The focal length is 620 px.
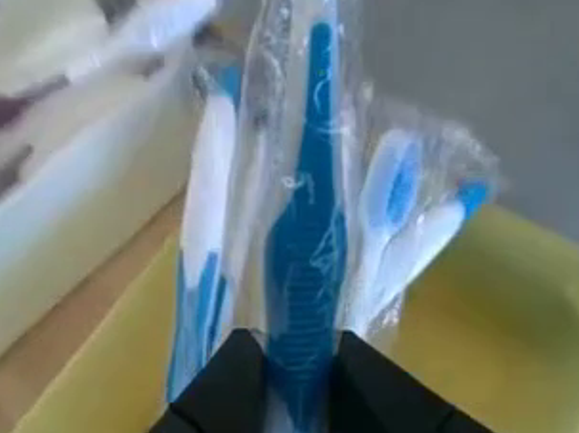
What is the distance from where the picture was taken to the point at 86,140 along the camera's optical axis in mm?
190

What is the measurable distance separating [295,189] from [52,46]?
0.167m

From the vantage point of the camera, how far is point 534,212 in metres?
1.250

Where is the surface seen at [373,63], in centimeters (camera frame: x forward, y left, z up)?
(141.4, -18.1, 33.6)

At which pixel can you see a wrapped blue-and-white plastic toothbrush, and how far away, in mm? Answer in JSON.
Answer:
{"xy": [297, 201], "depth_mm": 88}

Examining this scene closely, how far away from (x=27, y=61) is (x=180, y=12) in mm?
66

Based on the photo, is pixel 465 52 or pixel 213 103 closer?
pixel 213 103

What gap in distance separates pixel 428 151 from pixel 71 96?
11.7cm

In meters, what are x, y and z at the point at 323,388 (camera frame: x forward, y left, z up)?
(0.091, -0.005, -0.025)

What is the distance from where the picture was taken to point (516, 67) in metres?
1.423

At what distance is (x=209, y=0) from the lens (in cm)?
19.4

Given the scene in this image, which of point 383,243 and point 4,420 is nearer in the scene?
point 383,243

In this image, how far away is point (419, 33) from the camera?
1462mm

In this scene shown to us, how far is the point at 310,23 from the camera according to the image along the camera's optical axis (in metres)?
0.090

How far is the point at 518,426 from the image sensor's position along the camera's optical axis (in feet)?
0.745

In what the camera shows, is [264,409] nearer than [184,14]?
Yes

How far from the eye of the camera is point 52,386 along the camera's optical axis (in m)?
0.166

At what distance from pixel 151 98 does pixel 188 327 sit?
76 mm
